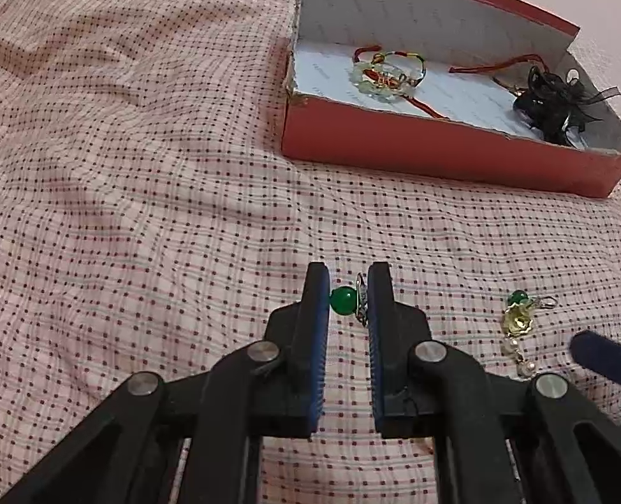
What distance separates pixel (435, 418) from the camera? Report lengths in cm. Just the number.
7.1

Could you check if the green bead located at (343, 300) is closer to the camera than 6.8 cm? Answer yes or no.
No.

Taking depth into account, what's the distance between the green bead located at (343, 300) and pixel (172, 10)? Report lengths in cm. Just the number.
28.5

